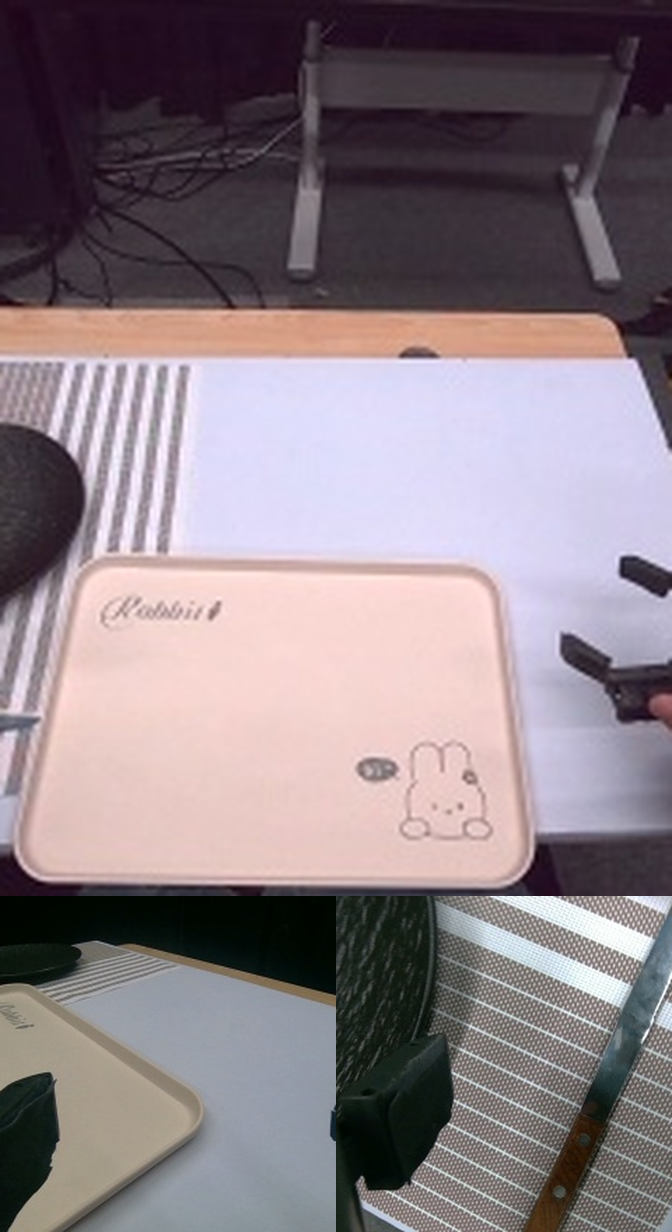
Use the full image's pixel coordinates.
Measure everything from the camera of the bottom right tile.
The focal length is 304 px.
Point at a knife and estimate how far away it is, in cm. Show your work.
Location: (619, 1057)
Opposite edges: (601, 1062), (629, 1075)
Span in the image = √((629 - 601)² + (1075 - 1062)²) = 31 px
Actual span ≈ 1.4 cm
Distance from the camera = focal length · actual span / span in the image = 304 · 1.4 / 31 = 13.7 cm
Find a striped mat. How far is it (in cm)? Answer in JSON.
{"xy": [535, 1022], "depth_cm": 14.6}
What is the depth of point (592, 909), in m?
0.137
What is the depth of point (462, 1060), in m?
0.152
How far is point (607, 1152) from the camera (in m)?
0.147
